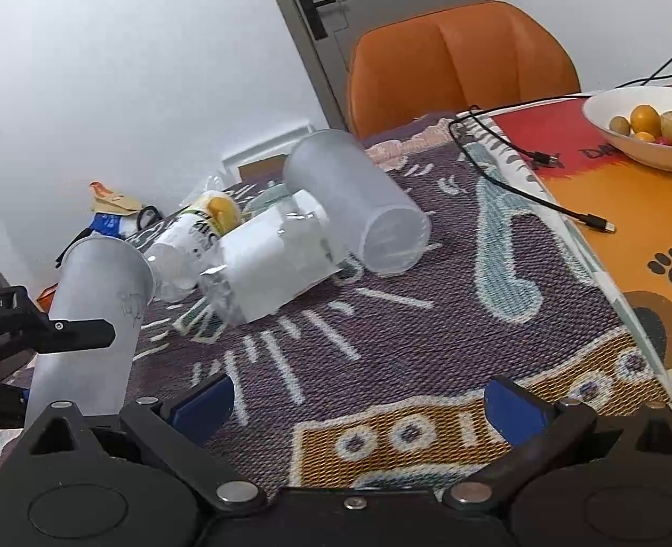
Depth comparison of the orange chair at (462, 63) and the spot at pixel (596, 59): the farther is the spot at pixel (596, 59).
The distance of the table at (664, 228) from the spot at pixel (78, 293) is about 412 millimeters.
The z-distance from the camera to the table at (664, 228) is 217 millimeters.
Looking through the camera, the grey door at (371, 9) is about 1365 millimeters away.
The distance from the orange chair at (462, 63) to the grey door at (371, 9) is 936 millimeters.
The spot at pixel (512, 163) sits 332 millimeters from the camera.
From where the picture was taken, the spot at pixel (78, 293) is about 221 millimeters away.
